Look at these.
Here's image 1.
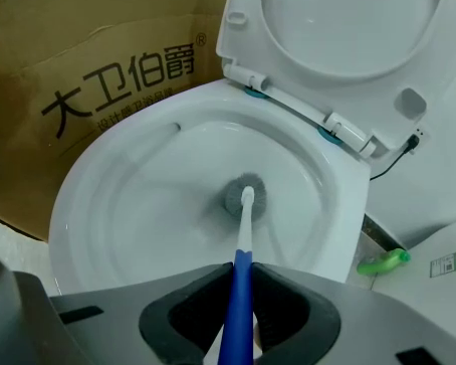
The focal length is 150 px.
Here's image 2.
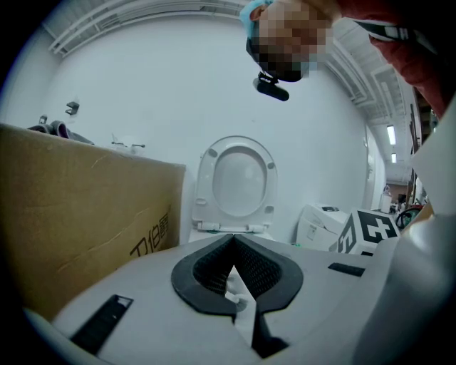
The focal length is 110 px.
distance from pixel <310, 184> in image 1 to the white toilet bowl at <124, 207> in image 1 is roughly 31 centimeters
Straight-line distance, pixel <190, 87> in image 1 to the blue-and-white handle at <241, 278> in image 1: 43 centimeters.
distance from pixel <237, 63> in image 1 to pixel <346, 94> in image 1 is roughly 20 centimeters
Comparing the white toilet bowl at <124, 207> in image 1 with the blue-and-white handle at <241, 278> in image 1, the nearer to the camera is the blue-and-white handle.
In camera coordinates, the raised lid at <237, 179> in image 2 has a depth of 45 centimeters.
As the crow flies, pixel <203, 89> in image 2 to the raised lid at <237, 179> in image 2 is 64 centimeters.
